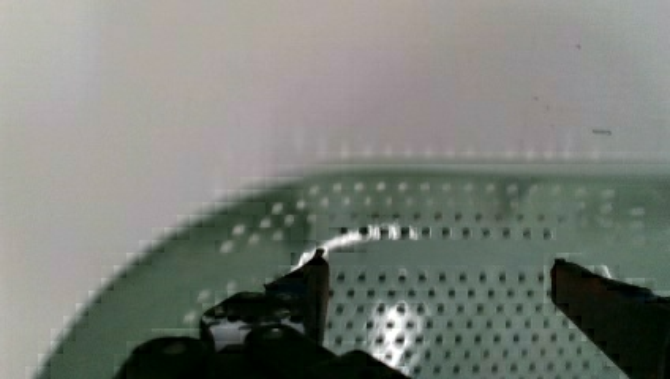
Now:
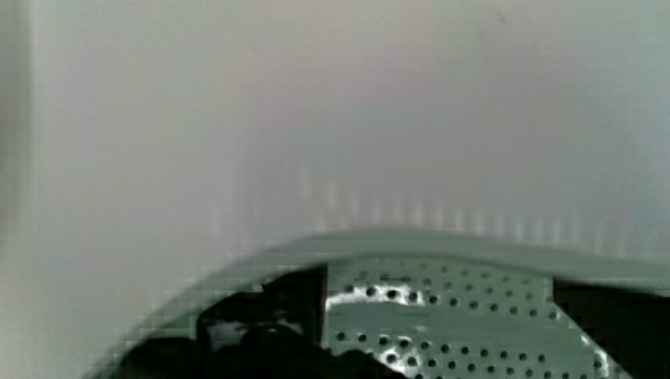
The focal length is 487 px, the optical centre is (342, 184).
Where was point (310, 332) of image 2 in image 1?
on the gripper
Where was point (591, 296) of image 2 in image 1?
on the gripper
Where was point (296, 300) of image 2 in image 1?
on the gripper
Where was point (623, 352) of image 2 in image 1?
on the gripper
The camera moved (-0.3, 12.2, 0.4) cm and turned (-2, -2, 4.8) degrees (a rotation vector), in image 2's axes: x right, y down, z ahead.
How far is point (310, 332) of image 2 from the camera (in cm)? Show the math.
Match in image 1: it moves with the camera, so can't triangulate
Depth by eye ≈ 11.5 cm
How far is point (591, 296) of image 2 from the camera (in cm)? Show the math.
Match in image 1: it moves with the camera, so can't triangulate
Depth by eye ≈ 14.9 cm
